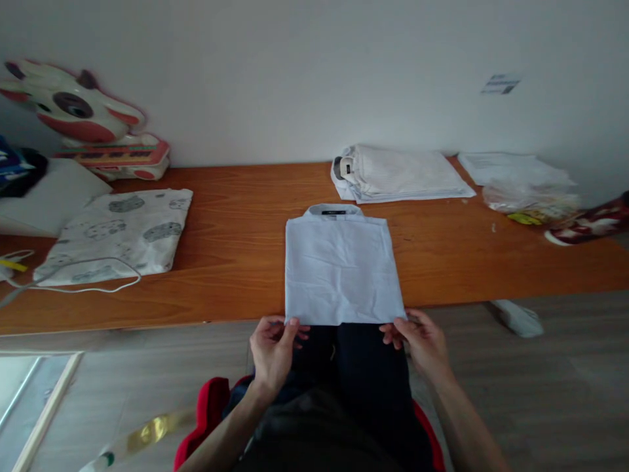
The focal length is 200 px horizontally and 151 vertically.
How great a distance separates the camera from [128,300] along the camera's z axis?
388 mm

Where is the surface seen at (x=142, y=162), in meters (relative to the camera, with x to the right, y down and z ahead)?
(-0.452, -0.258, 0.516)

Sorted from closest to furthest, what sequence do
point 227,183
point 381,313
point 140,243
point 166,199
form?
point 381,313 < point 140,243 < point 166,199 < point 227,183

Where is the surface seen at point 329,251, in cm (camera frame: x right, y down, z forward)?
(3.2, 4.4, 44.8)

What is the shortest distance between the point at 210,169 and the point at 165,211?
244mm

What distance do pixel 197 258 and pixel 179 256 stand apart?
42 millimetres

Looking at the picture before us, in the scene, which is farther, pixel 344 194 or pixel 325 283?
pixel 344 194

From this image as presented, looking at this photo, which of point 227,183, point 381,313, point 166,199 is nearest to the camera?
point 381,313

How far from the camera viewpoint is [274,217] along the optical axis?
0.525 m

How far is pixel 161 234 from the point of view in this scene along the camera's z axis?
1.499 ft

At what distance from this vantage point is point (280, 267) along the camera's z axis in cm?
44.1

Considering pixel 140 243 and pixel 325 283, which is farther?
pixel 140 243

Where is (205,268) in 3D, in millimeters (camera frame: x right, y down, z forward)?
(-237, 93, 430)

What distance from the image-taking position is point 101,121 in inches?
17.53

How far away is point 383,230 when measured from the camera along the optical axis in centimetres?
48.9

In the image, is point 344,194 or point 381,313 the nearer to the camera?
point 381,313

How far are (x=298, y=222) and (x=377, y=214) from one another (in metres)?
0.208

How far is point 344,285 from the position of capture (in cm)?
39.9

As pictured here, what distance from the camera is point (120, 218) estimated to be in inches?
19.17

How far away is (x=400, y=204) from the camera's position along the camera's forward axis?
0.570 meters

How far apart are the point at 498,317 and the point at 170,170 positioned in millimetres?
1480

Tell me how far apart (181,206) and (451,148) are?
886 millimetres

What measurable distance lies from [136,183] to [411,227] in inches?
31.82
